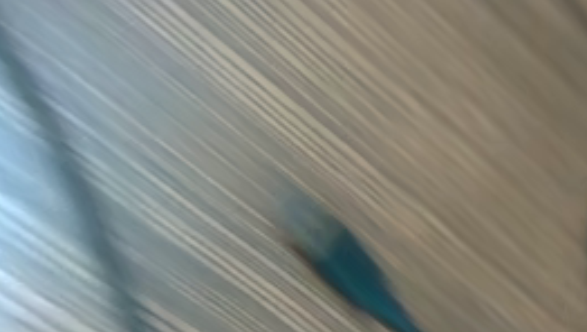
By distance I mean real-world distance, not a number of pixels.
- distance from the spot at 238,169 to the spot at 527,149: 4 inches
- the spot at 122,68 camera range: 9 inches
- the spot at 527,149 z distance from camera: 10 inches
